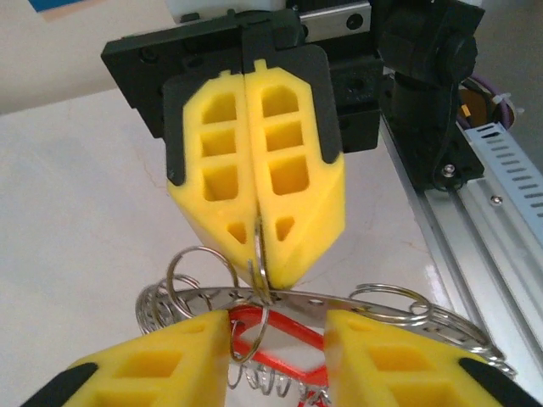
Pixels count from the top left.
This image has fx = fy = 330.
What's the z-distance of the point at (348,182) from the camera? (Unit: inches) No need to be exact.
14 in or so.

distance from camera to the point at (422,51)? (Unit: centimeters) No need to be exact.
Approximately 28 cm.

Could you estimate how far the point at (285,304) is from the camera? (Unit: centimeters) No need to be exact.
The point at (285,304) sits about 9 cm away.

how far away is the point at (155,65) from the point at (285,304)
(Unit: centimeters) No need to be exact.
About 9 cm, straight-line.

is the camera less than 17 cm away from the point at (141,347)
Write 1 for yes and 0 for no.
1

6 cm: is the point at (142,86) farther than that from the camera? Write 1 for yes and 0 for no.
1

